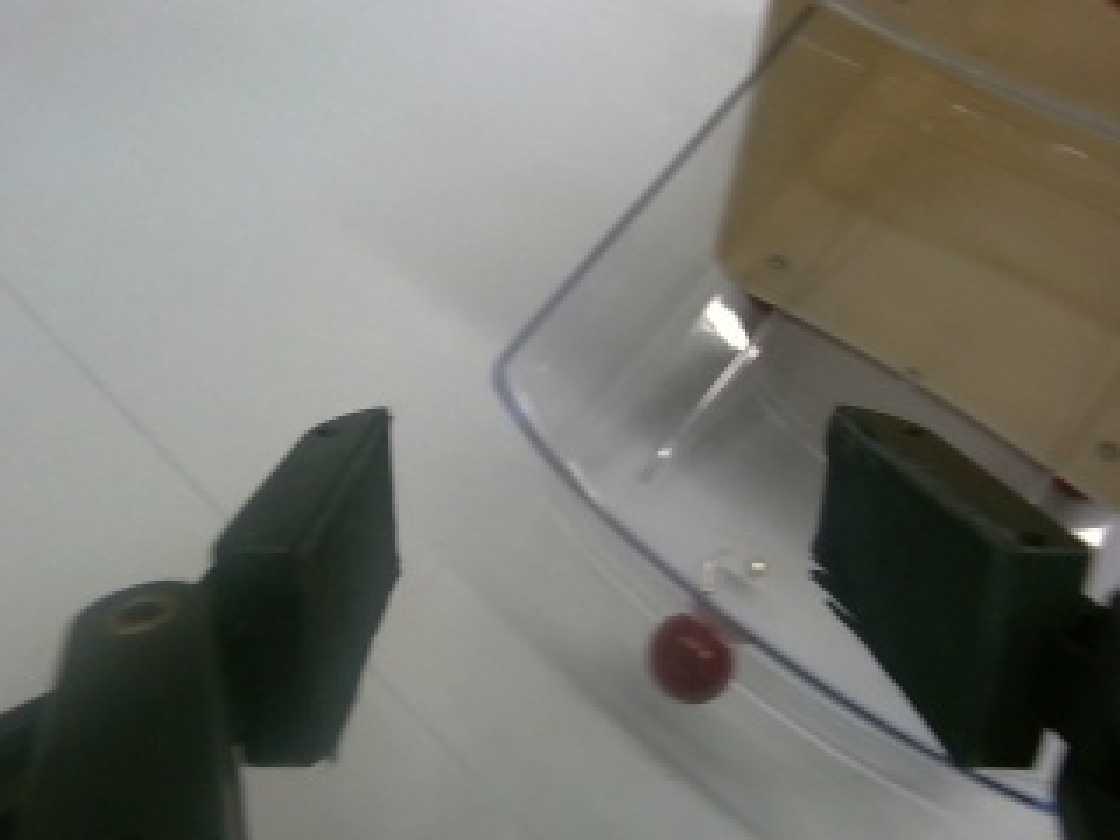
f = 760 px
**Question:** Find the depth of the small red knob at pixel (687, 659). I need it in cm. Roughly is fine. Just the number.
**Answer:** 14

